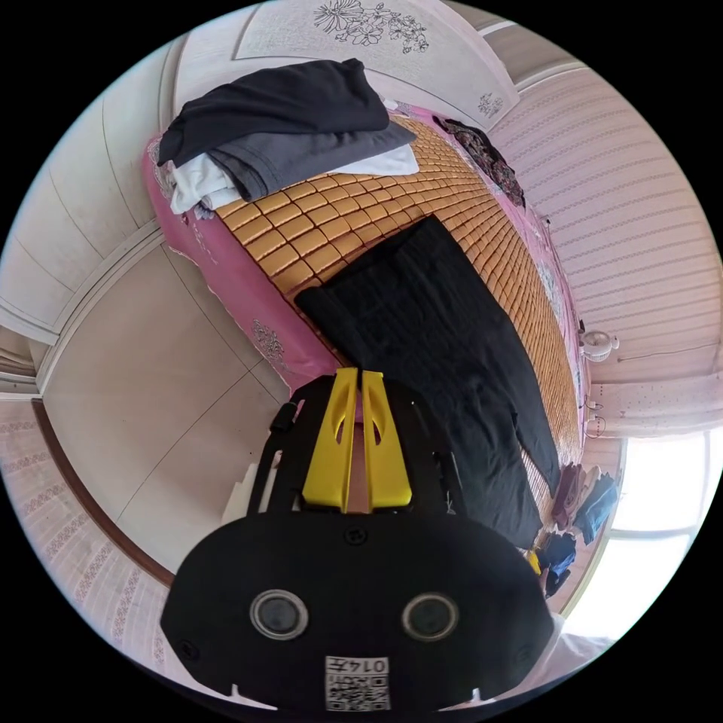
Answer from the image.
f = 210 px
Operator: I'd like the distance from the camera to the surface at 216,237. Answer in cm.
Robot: about 18.6 centimeters
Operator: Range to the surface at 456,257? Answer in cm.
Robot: about 32.0 centimeters
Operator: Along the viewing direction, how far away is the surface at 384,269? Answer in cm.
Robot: about 24.7 centimeters
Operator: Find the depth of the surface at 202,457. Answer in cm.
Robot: about 52.1 centimeters
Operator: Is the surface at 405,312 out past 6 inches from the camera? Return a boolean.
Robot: true
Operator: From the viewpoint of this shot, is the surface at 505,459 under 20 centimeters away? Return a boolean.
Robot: false
